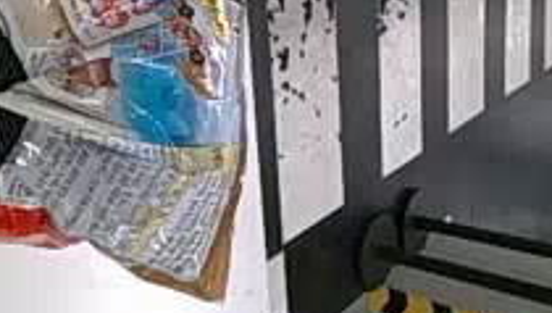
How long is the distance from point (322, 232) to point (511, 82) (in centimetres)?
228.1

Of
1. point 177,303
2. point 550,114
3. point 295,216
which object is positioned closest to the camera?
point 177,303

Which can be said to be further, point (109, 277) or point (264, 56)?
point (264, 56)

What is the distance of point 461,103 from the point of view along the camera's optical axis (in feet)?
10.514

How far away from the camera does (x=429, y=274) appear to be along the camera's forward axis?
2.609 m

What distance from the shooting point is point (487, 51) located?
3434mm

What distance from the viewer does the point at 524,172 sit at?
4.391m

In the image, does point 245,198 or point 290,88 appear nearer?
point 245,198

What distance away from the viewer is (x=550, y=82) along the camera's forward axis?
4.695 meters

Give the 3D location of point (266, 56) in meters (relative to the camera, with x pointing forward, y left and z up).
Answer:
(1.781, 0.032, 0.315)

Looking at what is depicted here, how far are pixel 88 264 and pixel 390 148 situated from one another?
7.315 feet

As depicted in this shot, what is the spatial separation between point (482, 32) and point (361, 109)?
4.583ft

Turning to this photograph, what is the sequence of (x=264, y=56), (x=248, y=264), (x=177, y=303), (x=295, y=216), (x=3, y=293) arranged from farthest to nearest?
(x=295, y=216) > (x=264, y=56) > (x=248, y=264) > (x=177, y=303) > (x=3, y=293)

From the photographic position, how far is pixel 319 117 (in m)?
2.072

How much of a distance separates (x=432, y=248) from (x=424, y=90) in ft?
2.550

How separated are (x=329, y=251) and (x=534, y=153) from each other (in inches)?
113.86

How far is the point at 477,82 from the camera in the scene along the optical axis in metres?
3.363

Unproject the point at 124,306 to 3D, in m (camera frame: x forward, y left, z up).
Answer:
(0.475, 0.126, -0.124)

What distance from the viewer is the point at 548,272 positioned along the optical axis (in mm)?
2753

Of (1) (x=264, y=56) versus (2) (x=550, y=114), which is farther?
(2) (x=550, y=114)

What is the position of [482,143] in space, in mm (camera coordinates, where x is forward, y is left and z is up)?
(3546, -1202, 88)

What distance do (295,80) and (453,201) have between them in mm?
1697

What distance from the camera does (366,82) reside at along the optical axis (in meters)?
2.324
